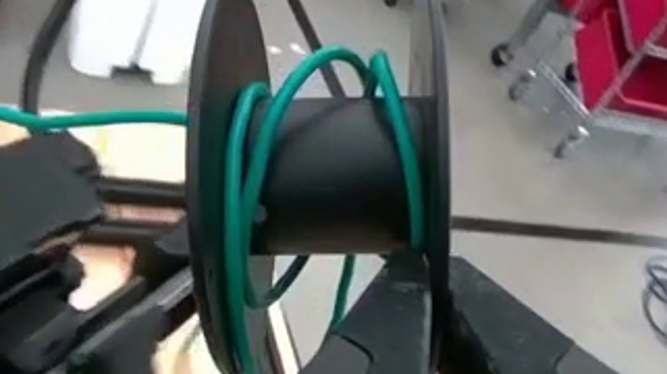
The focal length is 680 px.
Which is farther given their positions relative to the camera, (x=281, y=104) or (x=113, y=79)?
(x=113, y=79)

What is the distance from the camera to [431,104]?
0.354 ft

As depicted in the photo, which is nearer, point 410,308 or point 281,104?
point 410,308

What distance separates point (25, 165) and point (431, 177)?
14.4cm

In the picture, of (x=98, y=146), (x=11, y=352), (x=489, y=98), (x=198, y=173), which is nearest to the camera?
(x=198, y=173)

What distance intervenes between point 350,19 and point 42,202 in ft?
9.95

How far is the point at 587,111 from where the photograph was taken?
290.8 cm

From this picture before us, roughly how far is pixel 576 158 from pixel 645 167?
507mm

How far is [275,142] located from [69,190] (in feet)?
0.37

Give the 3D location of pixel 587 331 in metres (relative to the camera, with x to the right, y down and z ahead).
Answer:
(0.812, 0.461, 2.117)

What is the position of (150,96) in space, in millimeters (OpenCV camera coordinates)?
(-564, -282, 2106)

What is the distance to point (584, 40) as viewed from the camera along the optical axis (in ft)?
9.91

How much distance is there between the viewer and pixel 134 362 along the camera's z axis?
0.24m

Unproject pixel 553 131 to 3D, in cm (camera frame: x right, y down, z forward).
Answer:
(104.9, -26.3, 313.3)

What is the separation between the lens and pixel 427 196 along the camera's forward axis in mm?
111

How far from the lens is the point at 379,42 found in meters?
3.08

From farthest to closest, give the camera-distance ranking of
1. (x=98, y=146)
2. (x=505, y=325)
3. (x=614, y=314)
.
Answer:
(x=614, y=314), (x=98, y=146), (x=505, y=325)

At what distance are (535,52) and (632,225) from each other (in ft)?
3.67

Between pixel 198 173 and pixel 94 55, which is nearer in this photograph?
pixel 198 173

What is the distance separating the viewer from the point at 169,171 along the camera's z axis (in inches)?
28.36

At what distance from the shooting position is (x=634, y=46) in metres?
2.71

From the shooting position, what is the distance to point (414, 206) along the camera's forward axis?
0.365 feet

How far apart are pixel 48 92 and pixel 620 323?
193.5 cm
